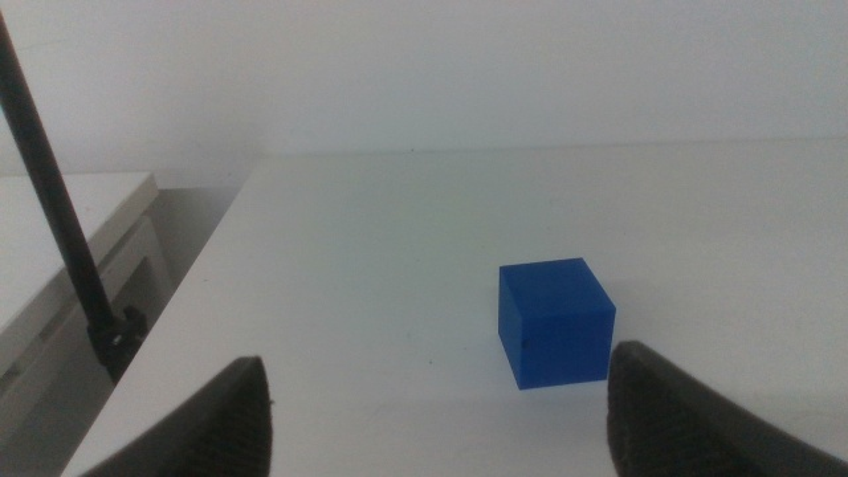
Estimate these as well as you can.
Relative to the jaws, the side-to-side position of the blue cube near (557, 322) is sixty-four millimetres right.
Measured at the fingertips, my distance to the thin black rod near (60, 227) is four hundred twenty-two millimetres.
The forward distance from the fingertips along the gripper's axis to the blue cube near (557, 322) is one hundred seventy millimetres.
